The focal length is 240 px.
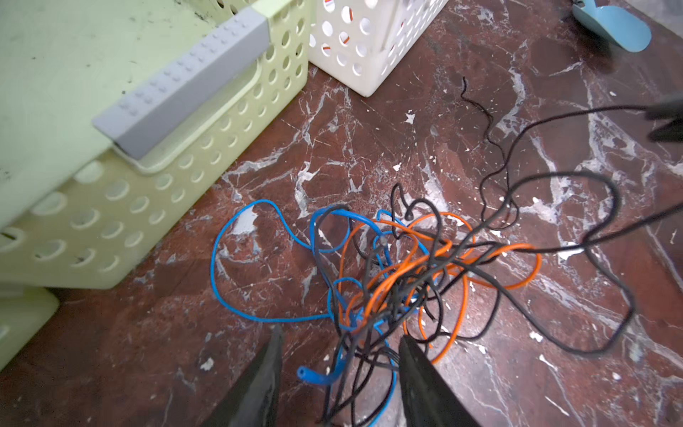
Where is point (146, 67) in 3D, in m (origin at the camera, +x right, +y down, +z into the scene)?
(-0.152, -0.106, 0.187)

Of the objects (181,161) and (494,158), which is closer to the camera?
(181,161)

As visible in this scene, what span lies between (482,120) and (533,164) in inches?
2.24

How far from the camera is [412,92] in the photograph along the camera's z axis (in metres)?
0.22

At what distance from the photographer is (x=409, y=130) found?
20.5 centimetres

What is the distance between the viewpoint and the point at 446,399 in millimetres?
64

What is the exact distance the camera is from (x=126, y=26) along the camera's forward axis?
0.650 ft

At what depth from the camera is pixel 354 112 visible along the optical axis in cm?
20.3

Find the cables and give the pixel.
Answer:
(399, 273)

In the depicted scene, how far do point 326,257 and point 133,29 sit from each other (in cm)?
23.9

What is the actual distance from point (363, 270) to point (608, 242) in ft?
0.67

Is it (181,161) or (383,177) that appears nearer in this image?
(181,161)

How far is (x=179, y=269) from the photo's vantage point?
0.14 m

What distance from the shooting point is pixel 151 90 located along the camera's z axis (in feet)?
0.28

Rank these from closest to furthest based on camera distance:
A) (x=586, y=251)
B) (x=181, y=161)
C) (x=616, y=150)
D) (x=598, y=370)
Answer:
(x=181, y=161) → (x=598, y=370) → (x=586, y=251) → (x=616, y=150)

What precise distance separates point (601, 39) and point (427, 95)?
10.61 inches

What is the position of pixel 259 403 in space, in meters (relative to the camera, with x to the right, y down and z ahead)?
(-0.025, 0.054, 0.072)

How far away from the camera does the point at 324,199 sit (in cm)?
17.2
